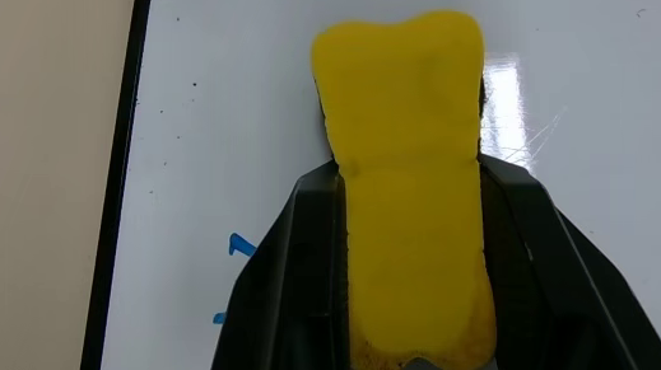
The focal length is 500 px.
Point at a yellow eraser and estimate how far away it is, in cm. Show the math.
Position in the image: (398, 85)
Endpoints: (395, 24), (416, 357)
Apparent size = √((416 − 395)² + (357 − 24)²) = 334 px
Real size ≈ 6.1 cm
Distance = focal length × real size / apparent size = 500 × 6.1 / 334 = 9.1 cm
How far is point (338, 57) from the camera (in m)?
0.099
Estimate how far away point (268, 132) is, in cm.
12.4
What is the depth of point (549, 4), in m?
0.123
